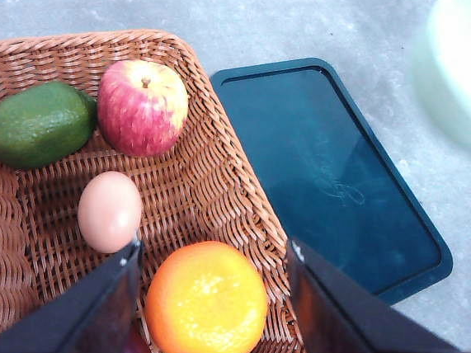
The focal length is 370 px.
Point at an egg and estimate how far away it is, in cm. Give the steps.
Location: (110, 205)
Opposite edges: (77, 212), (141, 212)
Size in the image = 141 - 77 = 64 px
Physical size ≈ 4.3 cm
Depth = focal length × physical size / size in the image = 370 × 4.3 / 64 = 24.9 cm
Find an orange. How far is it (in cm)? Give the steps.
Location: (205, 308)
Opposite edges: (146, 299), (266, 299)
Size in the image = 266 - 146 = 120 px
Physical size ≈ 7.6 cm
Depth = focal length × physical size / size in the image = 370 × 7.6 / 120 = 23.4 cm
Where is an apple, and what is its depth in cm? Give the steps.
Location: (143, 99)
Opposite edges: (142, 60), (142, 155)
Size in the image = 155 - 60 = 95 px
Physical size ≈ 7.5 cm
Depth = focal length × physical size / size in the image = 370 × 7.5 / 95 = 29.2 cm
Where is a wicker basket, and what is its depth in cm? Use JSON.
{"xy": [17, 251], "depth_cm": 25.5}
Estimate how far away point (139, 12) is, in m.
0.429
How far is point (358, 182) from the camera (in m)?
0.384
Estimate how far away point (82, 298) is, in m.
0.088
